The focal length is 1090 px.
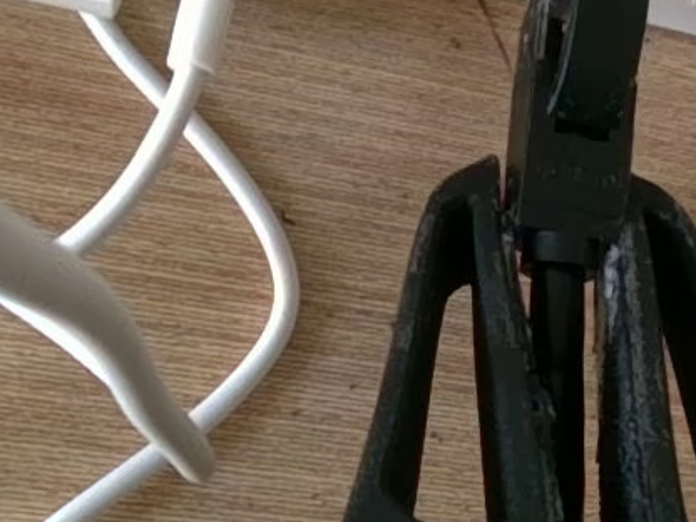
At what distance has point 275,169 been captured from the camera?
14.5cm

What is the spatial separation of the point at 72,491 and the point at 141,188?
0.038 m

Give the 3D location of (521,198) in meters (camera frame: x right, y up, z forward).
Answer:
(0.018, 0.006, 0.110)

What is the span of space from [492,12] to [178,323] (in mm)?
63

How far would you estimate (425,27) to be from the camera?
6.02 inches

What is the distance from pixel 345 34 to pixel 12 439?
6.8 cm

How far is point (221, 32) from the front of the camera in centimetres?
12.3

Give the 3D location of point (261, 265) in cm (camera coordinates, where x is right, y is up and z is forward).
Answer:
(-1.1, 0.0, 14.2)

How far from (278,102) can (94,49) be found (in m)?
0.024

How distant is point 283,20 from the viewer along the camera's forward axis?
14.9 centimetres

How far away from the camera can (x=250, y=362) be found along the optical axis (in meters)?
0.137

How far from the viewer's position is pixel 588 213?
11.0 cm

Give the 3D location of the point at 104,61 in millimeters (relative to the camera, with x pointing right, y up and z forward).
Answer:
(-31, 26, 144)

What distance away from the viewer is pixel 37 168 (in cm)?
14.0

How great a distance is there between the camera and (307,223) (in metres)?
0.144

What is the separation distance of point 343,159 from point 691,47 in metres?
0.058

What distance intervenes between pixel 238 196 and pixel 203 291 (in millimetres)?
13

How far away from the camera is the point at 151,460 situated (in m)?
0.133
